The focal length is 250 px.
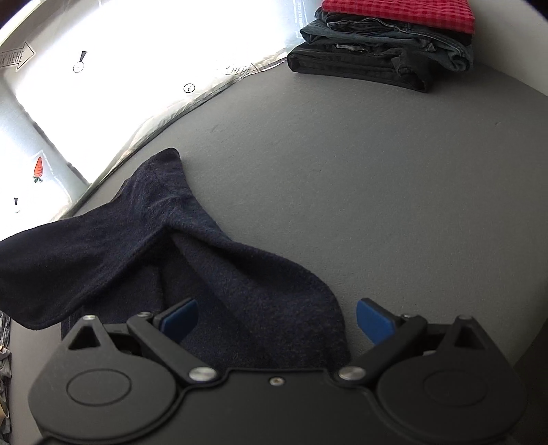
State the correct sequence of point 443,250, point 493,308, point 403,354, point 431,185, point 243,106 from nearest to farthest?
point 403,354
point 493,308
point 443,250
point 431,185
point 243,106

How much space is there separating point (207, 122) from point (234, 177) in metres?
0.23

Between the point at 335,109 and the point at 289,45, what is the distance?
40.7cm

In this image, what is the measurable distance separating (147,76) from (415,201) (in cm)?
61.6

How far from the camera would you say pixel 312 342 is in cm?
15.3

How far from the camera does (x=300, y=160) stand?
30.9cm

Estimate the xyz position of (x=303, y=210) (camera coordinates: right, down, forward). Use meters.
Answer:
(0.025, -0.028, 0.261)

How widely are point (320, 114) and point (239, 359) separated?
0.35 metres

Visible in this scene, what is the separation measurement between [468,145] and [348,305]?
24.7 centimetres

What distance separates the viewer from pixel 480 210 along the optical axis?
0.626 feet

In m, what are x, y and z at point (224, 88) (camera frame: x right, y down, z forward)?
(-0.142, -0.384, 0.569)

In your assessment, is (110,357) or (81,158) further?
(81,158)

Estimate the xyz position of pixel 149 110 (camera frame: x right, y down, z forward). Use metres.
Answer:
(-0.328, -0.320, 0.525)

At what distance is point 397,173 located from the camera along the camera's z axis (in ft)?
0.81

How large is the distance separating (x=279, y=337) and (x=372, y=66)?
1.510ft

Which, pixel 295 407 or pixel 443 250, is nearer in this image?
pixel 295 407

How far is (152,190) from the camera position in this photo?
31.0 centimetres

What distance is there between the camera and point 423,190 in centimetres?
22.6

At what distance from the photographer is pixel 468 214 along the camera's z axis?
194mm

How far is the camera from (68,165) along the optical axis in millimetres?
454

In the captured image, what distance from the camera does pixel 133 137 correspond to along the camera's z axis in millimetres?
533

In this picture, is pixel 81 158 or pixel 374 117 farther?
pixel 81 158

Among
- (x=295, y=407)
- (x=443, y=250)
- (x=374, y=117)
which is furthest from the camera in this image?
(x=374, y=117)
